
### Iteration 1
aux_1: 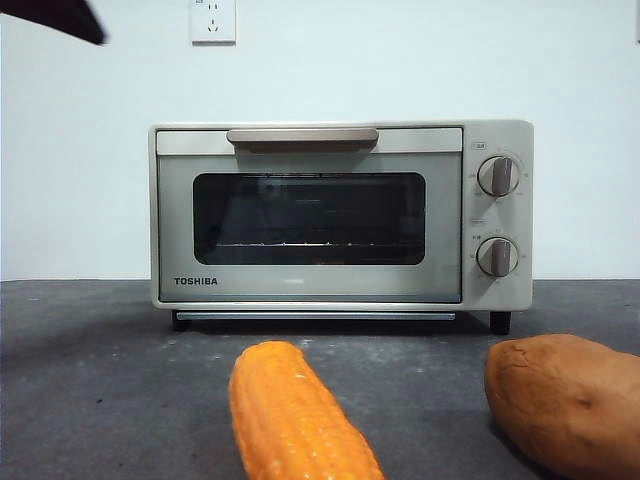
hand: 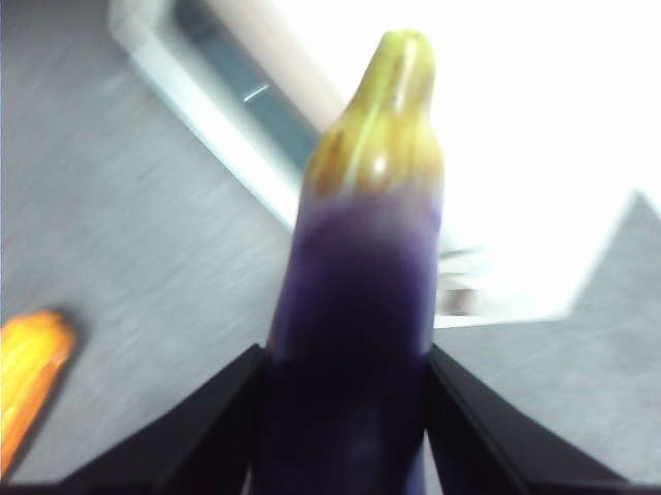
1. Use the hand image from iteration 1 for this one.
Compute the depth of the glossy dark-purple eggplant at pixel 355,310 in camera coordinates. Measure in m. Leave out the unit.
0.096
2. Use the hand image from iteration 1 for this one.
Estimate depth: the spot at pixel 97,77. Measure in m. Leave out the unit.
0.379

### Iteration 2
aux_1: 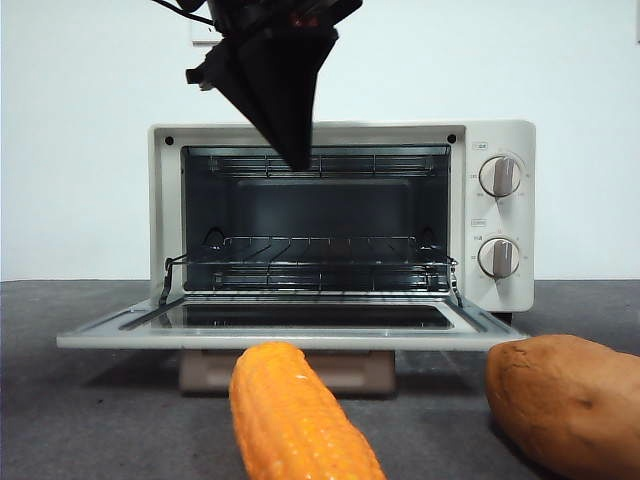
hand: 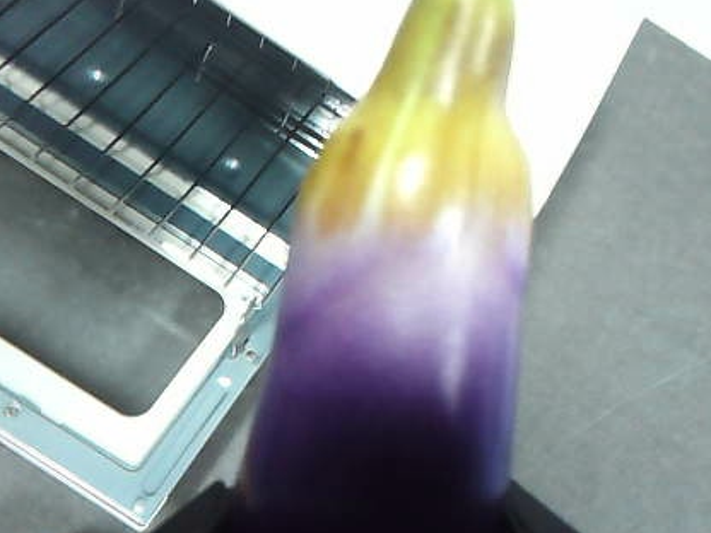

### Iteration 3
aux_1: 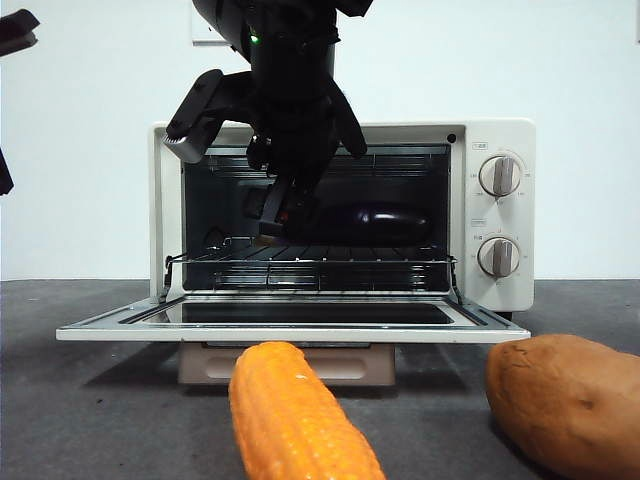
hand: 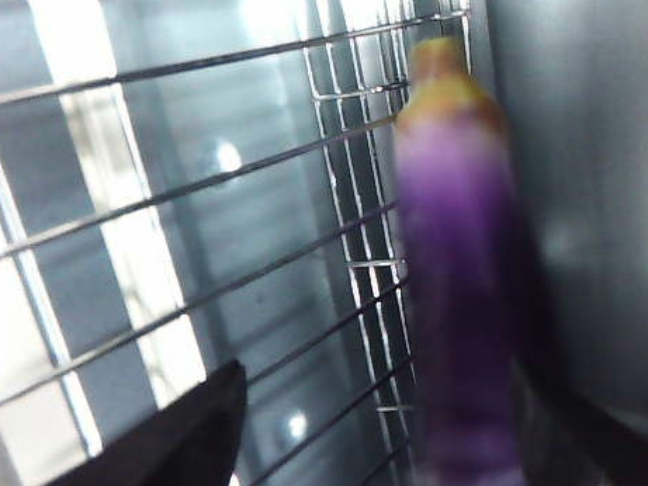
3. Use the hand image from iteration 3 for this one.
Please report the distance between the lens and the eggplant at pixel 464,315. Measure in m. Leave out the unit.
0.183
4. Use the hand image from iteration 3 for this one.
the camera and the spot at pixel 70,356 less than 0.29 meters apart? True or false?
true
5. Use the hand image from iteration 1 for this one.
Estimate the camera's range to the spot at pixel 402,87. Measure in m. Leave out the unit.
0.106
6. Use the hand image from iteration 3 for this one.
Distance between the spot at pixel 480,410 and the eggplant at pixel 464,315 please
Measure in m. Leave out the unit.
0.027
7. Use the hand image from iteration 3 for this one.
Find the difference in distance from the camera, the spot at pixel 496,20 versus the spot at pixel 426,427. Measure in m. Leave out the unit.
0.053
